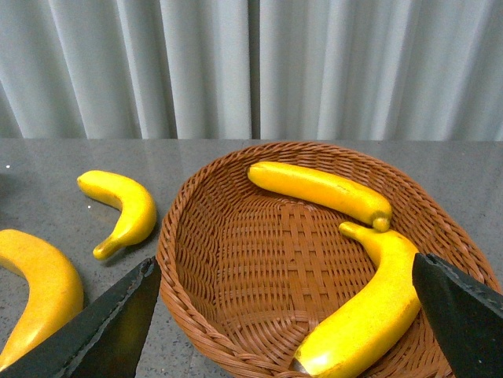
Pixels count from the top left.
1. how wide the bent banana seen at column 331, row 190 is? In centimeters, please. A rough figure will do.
About 4 centimetres.
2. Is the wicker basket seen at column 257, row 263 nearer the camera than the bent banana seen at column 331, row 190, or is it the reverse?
The wicker basket.
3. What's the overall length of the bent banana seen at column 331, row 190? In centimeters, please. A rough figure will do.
About 18 centimetres.
